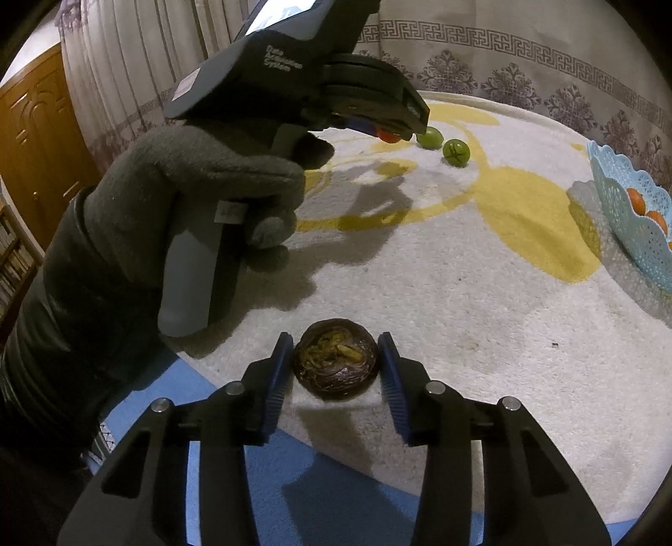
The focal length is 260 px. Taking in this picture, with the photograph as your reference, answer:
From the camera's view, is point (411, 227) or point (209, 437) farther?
point (411, 227)

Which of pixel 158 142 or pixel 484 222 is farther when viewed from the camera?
pixel 484 222

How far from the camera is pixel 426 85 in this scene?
44.6 cm

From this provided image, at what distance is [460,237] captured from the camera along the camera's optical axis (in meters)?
0.165

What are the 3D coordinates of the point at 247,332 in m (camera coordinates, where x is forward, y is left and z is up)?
(0.143, 0.050, -0.033)

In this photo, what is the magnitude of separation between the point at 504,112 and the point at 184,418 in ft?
1.920

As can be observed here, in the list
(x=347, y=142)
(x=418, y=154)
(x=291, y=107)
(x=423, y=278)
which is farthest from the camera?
(x=347, y=142)

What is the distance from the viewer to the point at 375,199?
20.7 centimetres

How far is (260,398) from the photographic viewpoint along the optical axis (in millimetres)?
76

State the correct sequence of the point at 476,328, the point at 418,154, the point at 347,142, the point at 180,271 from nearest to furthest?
the point at 180,271 → the point at 476,328 → the point at 418,154 → the point at 347,142

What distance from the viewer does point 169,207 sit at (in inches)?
3.58

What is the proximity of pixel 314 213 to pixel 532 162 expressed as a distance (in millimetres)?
269

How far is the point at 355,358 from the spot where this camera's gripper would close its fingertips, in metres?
0.024

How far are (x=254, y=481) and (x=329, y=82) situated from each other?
172mm

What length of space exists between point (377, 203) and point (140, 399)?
229 mm

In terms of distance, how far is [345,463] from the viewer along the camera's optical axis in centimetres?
9.1

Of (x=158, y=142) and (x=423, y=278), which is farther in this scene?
(x=423, y=278)

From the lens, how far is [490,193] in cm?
19.3

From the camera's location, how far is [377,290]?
14.9cm

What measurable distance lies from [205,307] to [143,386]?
0.288ft

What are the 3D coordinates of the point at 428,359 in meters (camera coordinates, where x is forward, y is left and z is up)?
(0.117, -0.047, -0.041)

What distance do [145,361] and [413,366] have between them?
165mm

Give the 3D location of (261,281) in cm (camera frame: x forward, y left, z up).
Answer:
(16.7, 4.7, -0.4)

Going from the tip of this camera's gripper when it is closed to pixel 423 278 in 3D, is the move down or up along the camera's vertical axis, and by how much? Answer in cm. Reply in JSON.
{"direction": "up", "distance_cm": 3.5}

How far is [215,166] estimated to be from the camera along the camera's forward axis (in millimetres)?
76

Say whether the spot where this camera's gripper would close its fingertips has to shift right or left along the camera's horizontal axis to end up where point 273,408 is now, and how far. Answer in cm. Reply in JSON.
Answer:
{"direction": "left", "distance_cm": 2.1}

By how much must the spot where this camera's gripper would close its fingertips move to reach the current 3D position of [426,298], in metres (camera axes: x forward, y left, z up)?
(0.011, -0.052, 0.024)
